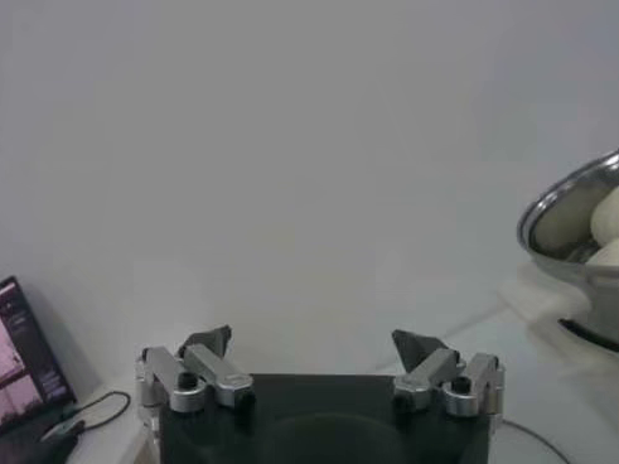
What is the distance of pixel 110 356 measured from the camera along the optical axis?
754 millimetres

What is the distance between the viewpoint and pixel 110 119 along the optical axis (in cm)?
67.6

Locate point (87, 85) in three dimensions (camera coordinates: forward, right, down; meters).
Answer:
(0.669, -0.366, -0.242)

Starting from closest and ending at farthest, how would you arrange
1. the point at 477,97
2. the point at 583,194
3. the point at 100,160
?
the point at 583,194
the point at 477,97
the point at 100,160

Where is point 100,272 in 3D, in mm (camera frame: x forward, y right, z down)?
(725, -373, 73)

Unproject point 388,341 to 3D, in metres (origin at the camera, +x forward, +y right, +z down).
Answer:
(0.715, 0.136, 0.187)

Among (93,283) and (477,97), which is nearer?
(477,97)

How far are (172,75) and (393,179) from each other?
393 millimetres

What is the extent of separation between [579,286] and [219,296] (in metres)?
0.544

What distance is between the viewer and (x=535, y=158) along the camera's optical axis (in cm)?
64.5

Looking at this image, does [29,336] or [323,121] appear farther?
[29,336]

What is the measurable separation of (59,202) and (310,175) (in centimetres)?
44.1

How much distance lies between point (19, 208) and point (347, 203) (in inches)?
22.69

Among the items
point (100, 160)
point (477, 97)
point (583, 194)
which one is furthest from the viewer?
point (100, 160)

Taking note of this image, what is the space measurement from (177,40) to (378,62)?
1.043 feet

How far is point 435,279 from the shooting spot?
0.691 meters

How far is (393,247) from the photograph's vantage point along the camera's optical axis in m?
0.685

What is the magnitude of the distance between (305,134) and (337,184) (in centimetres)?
9.4

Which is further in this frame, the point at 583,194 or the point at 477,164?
the point at 477,164

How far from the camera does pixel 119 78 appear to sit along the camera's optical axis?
0.664 m

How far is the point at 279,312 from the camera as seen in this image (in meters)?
0.717

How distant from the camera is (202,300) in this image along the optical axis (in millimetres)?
722

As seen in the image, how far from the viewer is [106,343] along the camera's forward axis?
74.9 cm
